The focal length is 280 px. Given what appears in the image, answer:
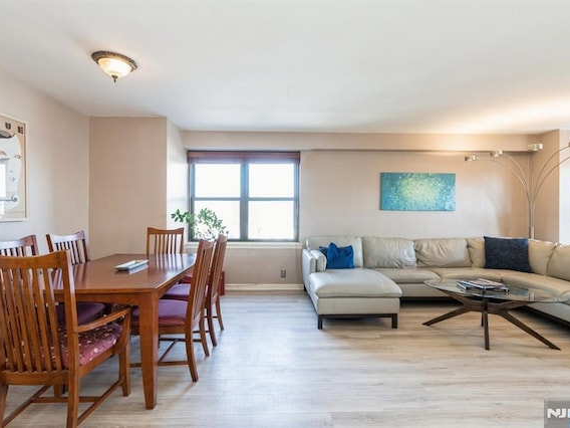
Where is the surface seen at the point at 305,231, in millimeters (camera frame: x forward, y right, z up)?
(4318, 324, -277)

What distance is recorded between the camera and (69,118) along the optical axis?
3268mm

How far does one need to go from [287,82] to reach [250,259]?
8.57 ft

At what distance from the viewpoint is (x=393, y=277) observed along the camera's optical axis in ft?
11.3

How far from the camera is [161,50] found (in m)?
2.04

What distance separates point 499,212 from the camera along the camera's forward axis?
4.30 m

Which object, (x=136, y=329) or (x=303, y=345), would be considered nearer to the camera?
(x=136, y=329)

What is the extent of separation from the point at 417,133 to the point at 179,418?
437cm

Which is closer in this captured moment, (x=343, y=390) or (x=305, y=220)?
(x=343, y=390)

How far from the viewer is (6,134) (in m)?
2.45

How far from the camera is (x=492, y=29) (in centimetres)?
178

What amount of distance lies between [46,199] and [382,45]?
139 inches

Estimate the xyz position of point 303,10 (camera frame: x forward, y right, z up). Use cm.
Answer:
(162, 11, 119)

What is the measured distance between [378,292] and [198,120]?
10.0ft

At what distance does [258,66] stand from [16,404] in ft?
9.42

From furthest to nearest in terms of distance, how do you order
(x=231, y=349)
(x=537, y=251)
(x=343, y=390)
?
1. (x=537, y=251)
2. (x=231, y=349)
3. (x=343, y=390)

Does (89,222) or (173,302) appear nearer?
(173,302)

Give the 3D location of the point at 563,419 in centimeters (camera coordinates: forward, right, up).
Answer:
(163, 166, -122)

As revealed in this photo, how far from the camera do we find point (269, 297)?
3.81 m

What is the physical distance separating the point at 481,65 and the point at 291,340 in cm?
285

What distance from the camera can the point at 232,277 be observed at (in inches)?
166

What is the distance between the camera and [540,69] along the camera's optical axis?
2.27 metres

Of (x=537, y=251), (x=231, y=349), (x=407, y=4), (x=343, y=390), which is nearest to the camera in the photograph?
(x=407, y=4)
